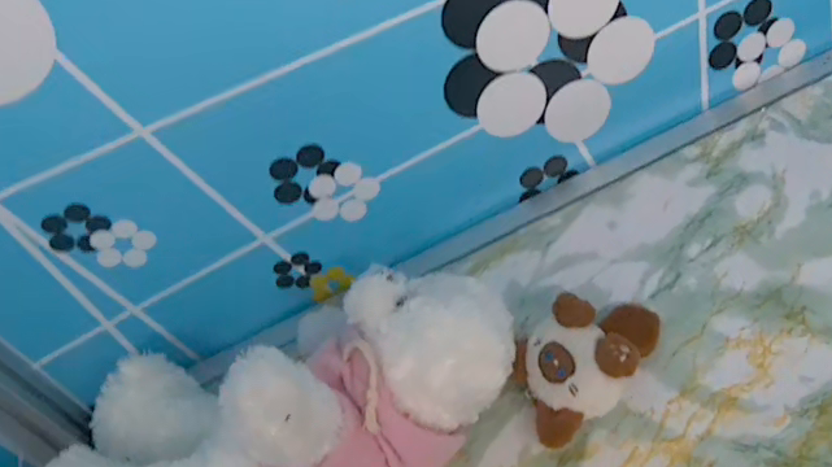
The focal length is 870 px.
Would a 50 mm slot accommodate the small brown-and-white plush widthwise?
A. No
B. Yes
A.
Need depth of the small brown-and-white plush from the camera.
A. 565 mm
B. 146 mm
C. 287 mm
A.
